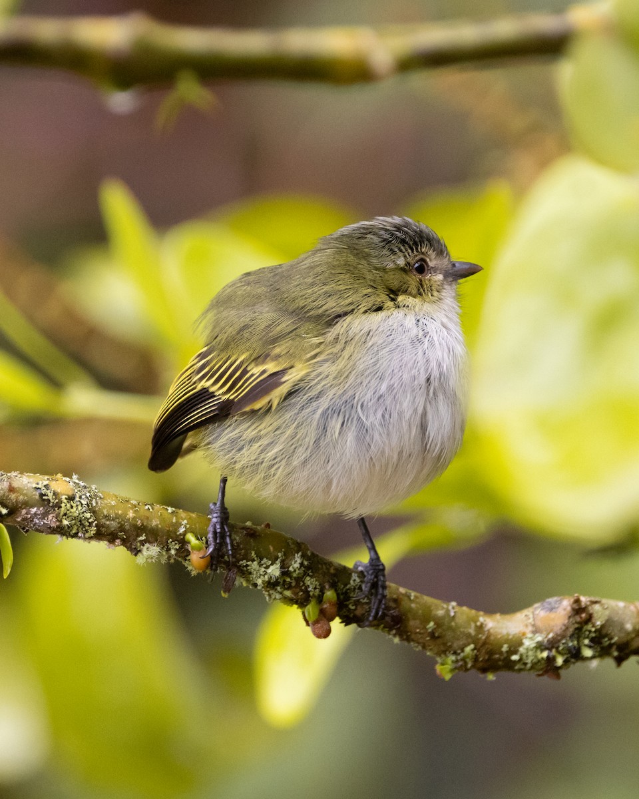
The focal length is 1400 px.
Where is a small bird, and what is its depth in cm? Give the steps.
Location: (331, 379)
Edges: (209, 552), (442, 242)
Size in pixels = sqrt((442 - 209)^2 + (552 - 242)^2) = 388 px
Actual size: about 8.3 cm
Distance = focal length * actual size / size in pixels = 1400 * 8.3 / 388 = 29.9 cm
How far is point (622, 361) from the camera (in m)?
0.325
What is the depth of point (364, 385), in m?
0.291
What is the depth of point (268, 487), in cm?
29.7
